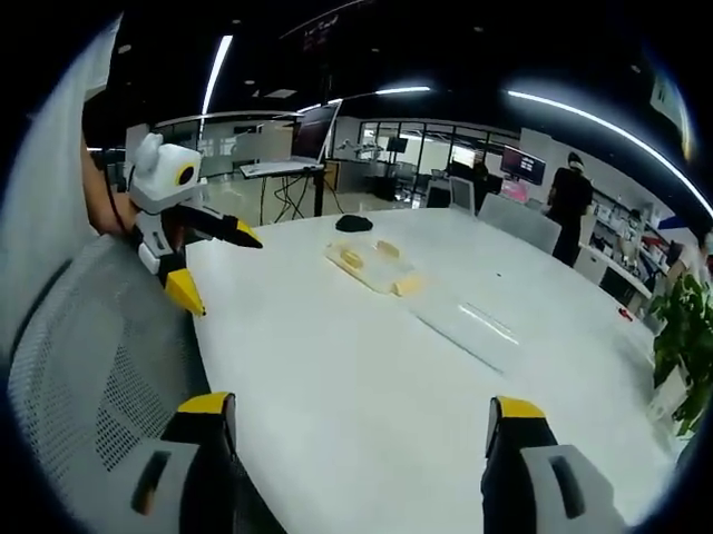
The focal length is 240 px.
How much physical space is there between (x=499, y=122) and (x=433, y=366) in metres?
5.319

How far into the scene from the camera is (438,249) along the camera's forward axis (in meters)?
0.575

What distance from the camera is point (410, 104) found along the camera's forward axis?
4.137m

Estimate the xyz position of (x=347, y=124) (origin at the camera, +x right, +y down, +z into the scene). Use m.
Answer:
(-0.271, -4.014, 4.892)

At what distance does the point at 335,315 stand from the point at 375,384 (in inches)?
4.66

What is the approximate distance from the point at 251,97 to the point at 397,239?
5815mm

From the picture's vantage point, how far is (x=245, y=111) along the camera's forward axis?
3.788 metres

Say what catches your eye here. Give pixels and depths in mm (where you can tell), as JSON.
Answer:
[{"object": "container", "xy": [371, 267], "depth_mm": 444}, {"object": "grey mesh chair", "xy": [89, 378]}]

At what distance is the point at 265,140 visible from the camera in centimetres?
423.1

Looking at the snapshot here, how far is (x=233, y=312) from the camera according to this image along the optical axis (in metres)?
0.295

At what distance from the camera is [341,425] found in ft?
0.608

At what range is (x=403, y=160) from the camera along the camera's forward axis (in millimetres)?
4726

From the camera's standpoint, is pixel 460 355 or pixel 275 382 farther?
pixel 460 355

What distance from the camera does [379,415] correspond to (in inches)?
7.78

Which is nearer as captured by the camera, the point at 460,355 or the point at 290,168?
the point at 460,355

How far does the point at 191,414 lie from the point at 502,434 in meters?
0.126

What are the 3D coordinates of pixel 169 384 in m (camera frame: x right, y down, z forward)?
(-0.209, 0.112, 0.180)

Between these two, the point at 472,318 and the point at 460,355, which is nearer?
the point at 460,355
